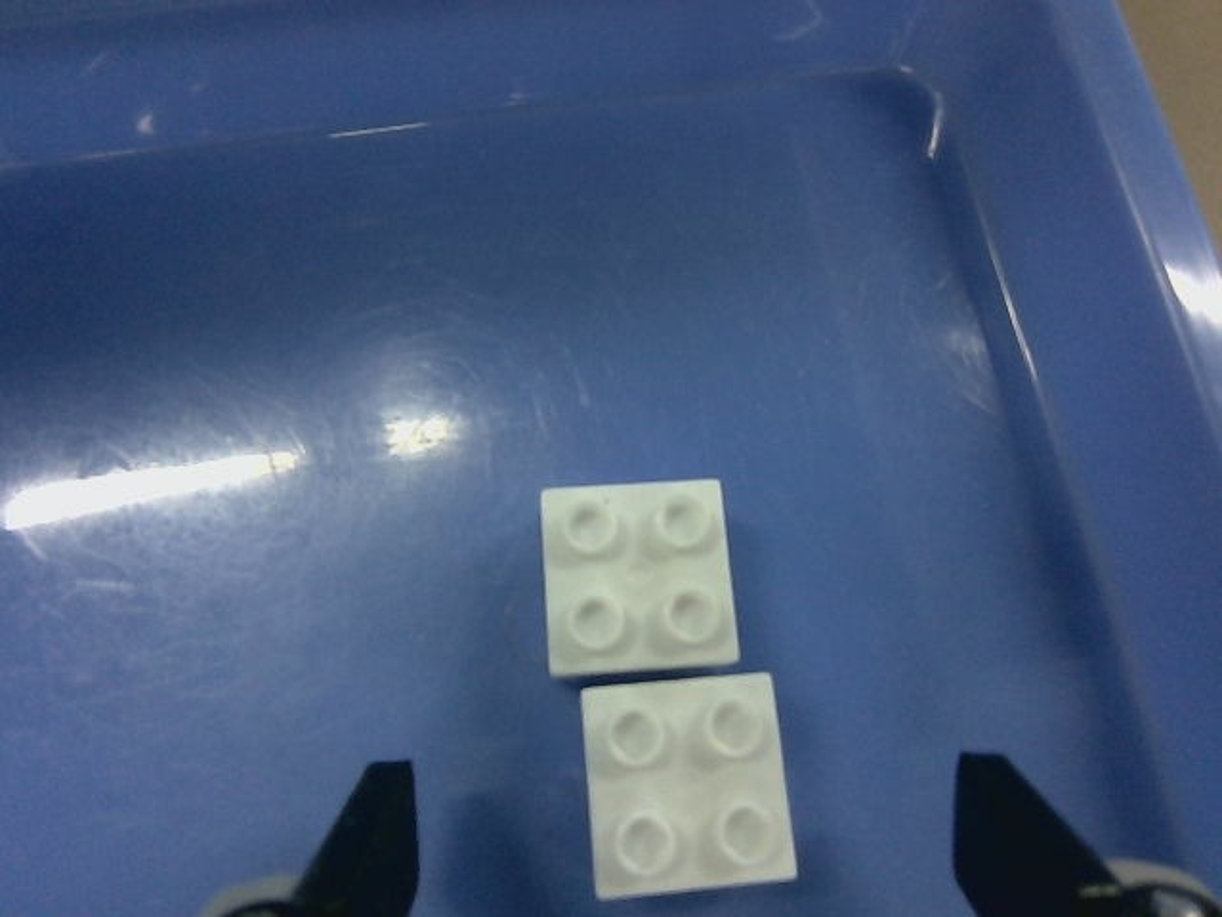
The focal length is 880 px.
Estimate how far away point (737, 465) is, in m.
0.179
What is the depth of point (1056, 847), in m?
0.115
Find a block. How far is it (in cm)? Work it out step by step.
Position in the image: (684, 768)
Edge pixels: (589, 794), (783, 774)
Span in pixels = √((783 − 589)² + (794 − 774)²) = 195 px
Physical span ≈ 3.2 cm
Distance from the camera = focal length × physical span / span in pixels = 880 × 3.2 / 195 = 14.4 cm
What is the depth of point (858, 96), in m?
0.205
